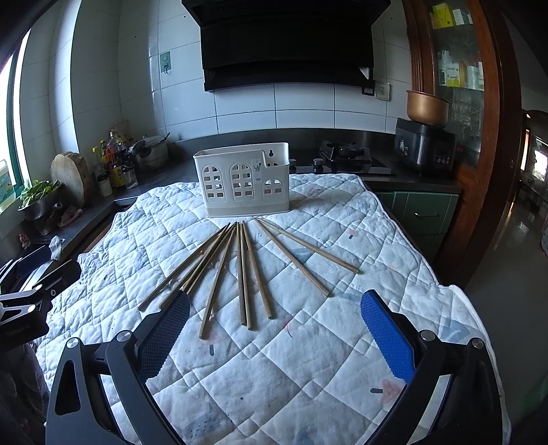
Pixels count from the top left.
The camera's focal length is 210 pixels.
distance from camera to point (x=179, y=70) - 837 mm
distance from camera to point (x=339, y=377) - 172 mm
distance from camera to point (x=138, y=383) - 41 mm
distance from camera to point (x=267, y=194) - 433 mm
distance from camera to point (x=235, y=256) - 345 mm
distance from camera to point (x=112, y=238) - 414 mm
